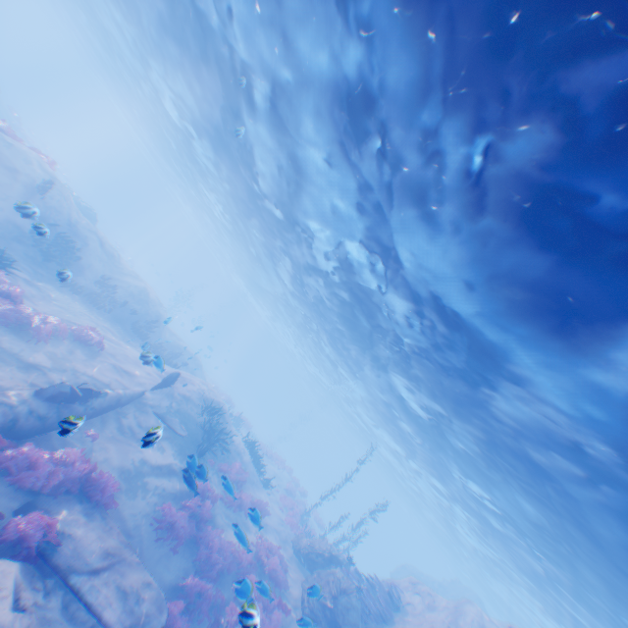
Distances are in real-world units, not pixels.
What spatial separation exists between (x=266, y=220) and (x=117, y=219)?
67160mm

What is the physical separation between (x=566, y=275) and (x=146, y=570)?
41.5ft

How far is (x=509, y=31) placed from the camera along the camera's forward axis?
5320 mm

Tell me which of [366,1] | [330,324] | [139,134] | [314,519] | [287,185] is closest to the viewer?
[366,1]

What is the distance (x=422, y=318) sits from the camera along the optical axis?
521 inches

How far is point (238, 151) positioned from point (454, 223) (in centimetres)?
1534

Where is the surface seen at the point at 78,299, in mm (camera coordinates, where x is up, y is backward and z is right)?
(780, -17203, -12875)

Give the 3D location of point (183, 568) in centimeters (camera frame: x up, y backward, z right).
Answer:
(-866, -1068, -446)

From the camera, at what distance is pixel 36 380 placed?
33.8 feet

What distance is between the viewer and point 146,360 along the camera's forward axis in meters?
11.2

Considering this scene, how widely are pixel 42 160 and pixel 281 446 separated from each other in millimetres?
63978

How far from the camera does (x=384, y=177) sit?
998 cm

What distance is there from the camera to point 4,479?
738 centimetres

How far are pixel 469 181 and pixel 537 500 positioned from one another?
15.3 m

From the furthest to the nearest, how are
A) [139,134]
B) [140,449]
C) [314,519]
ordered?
[139,134] > [314,519] > [140,449]

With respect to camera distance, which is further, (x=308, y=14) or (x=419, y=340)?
(x=419, y=340)

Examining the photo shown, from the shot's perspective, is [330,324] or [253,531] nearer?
[253,531]

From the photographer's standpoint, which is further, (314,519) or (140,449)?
(314,519)

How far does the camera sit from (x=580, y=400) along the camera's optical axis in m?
8.88

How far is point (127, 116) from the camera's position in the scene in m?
51.3

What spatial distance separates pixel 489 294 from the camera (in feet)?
30.6

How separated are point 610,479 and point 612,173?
381 inches

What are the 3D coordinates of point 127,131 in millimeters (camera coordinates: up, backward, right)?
(38223, -65938, -39253)
